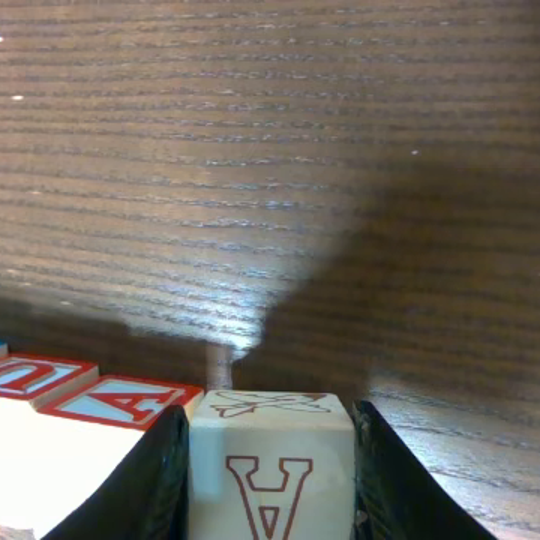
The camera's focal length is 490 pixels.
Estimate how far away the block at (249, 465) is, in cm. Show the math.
True span ≈ 2.7 cm
Opposite edges: (189, 465), (354, 465)
Apparent span = 354 - 189 = 165 px
Depth = focal length * true span / apparent span = 490 * 2.7 / 165 = 8.0 cm
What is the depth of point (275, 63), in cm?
11.5
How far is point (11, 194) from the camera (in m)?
0.137
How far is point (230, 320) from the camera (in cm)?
12.3
